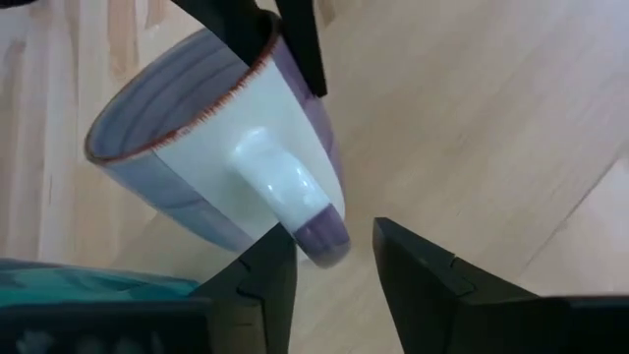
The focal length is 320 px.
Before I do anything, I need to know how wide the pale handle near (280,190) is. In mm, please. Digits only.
15

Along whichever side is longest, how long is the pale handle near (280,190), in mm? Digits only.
48

